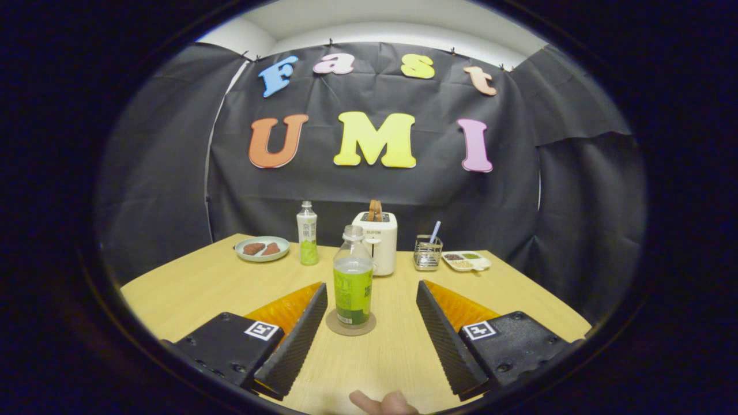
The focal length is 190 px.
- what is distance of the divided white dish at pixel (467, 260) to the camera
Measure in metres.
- That's 0.530 m.
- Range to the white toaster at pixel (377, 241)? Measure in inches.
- Roughly 18.3 in.
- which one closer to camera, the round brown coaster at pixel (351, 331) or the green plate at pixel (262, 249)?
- It looks like the round brown coaster is nearer.
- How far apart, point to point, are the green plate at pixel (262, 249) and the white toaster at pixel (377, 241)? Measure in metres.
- Around 0.427 m.
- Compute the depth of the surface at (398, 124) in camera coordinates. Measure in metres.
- It's about 0.711 m away.
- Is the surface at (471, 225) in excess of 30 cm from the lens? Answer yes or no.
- Yes
